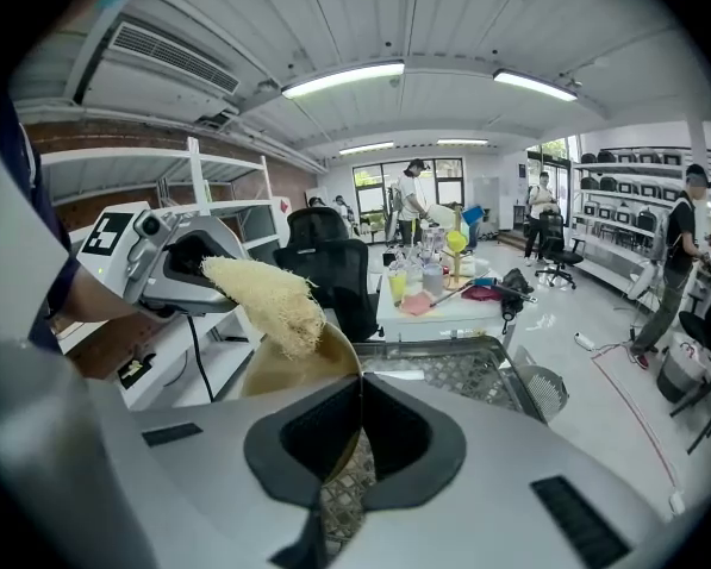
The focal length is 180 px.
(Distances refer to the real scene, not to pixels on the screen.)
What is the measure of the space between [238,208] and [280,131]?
6.520 feet

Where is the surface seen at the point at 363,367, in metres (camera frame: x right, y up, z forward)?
(0.026, -0.273, 0.561)

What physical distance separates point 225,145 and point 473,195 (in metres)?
5.151

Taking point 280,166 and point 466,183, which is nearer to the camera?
point 280,166

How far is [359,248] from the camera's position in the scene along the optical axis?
773 mm

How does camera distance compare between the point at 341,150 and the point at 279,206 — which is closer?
the point at 279,206

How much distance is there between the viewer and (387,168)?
4059mm

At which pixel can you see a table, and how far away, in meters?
[456, 316], 0.545 meters

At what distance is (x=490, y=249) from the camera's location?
3332mm

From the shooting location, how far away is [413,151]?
12.421ft

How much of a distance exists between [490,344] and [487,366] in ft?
0.320

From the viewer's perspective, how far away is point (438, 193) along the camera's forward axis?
13.114 feet

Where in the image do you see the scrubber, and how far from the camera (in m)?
(264, 300), 0.094 m

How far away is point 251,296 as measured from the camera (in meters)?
0.097

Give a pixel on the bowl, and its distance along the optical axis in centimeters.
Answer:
[292,364], 13.6 centimeters

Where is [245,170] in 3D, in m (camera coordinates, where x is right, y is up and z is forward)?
(-1.228, 1.264, 1.647)

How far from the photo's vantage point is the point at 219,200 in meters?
1.761

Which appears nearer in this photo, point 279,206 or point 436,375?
point 436,375

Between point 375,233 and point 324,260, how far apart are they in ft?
12.359

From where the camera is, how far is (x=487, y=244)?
11.957 feet
